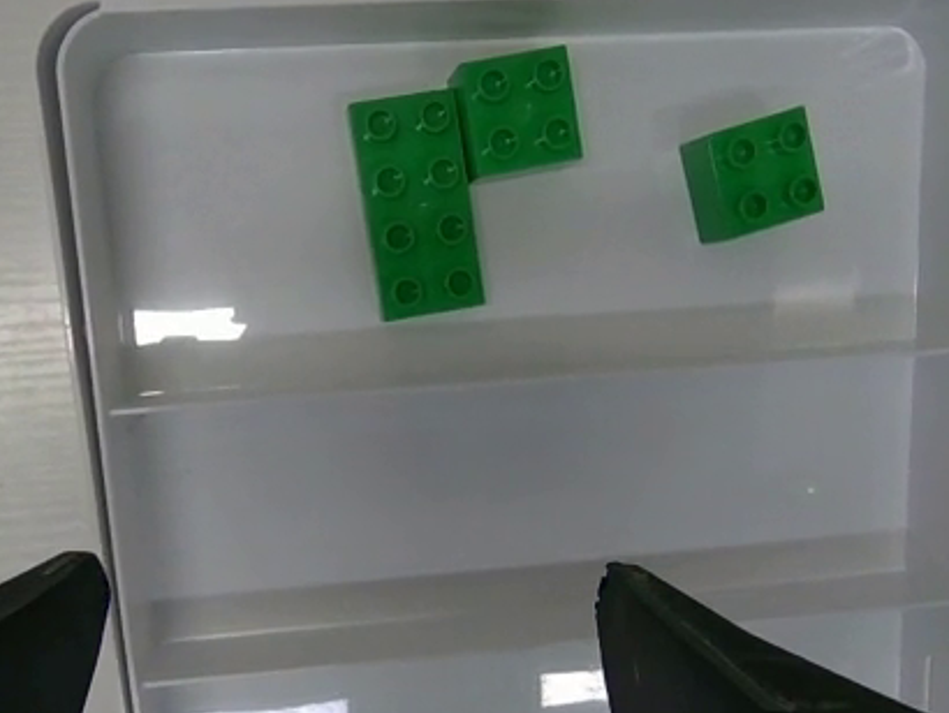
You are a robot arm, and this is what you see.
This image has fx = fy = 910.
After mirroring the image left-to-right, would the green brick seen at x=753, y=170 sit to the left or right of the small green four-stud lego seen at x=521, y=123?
Left.
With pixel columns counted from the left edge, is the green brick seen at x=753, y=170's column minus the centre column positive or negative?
Positive.
